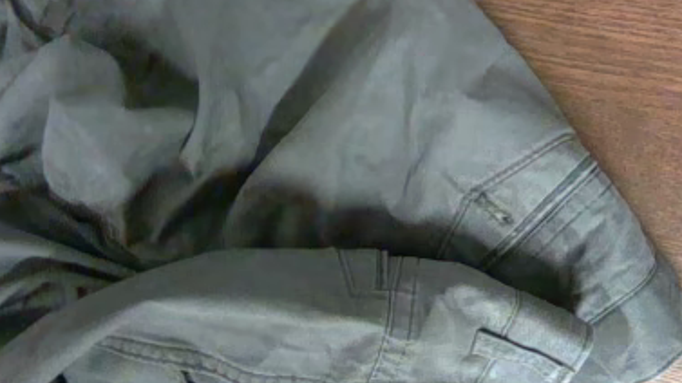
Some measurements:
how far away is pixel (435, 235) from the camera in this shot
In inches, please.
11.1 in
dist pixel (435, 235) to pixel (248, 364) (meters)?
0.104 m
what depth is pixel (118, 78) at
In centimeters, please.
31.9 cm
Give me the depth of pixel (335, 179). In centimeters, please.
29.6 cm
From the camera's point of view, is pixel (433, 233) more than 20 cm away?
Yes
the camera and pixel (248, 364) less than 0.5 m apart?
Yes
